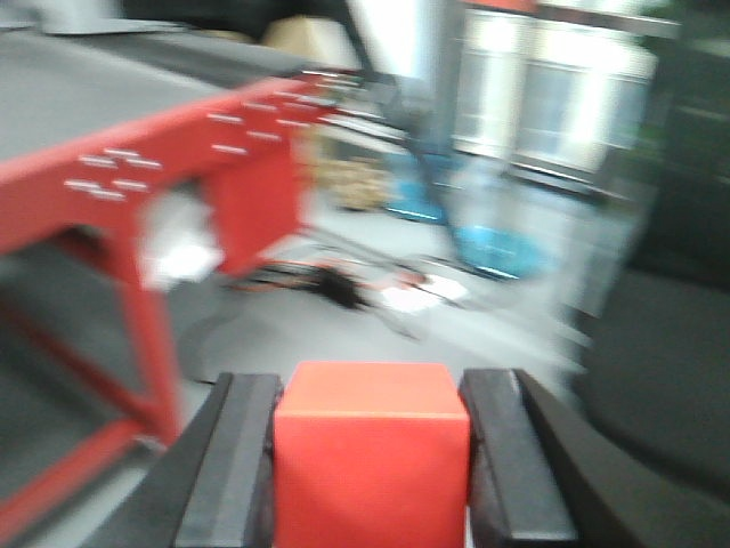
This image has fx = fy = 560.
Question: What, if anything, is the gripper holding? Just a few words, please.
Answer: A red block

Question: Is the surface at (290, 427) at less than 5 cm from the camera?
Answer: No.

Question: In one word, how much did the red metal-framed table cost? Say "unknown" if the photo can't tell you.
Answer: Unknown

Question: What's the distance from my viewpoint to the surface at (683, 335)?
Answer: Somewhere near 106.3 cm.

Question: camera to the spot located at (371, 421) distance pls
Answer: The camera is 9.6 cm from the spot located at (371, 421).

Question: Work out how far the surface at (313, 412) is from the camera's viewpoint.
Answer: It's roughly 9.6 cm from the lens.

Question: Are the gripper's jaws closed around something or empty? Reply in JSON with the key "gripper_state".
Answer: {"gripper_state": "closed around something"}

